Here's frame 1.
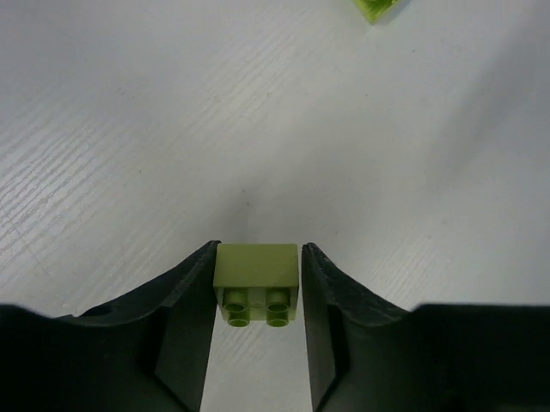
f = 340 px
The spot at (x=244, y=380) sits 8 inches from the camera.
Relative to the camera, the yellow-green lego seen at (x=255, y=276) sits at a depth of 5 inches.
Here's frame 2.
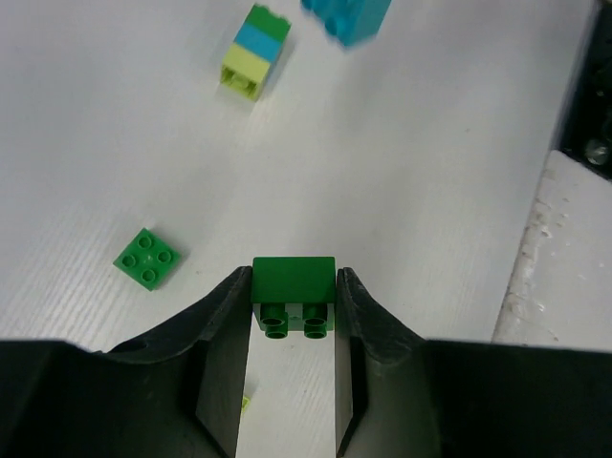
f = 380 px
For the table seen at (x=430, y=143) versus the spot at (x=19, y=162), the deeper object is the table seen at (x=430, y=143).
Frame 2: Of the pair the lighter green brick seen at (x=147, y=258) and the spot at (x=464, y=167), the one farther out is the spot at (x=464, y=167).
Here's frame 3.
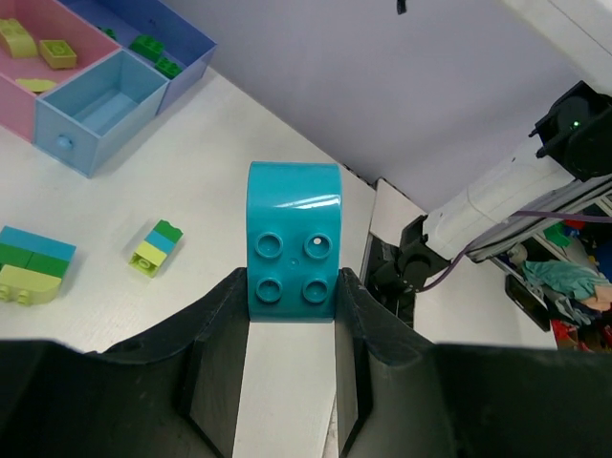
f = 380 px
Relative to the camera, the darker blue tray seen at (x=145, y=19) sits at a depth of 25 inches.
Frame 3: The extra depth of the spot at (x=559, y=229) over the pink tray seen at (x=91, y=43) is 79 inches.
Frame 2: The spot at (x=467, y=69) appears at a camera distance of 14 inches.
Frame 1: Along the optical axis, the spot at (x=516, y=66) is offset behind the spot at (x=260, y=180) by 3 inches.
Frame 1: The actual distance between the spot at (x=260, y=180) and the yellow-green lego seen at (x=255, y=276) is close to 3 inches.
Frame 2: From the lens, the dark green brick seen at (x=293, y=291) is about 5 inches away.
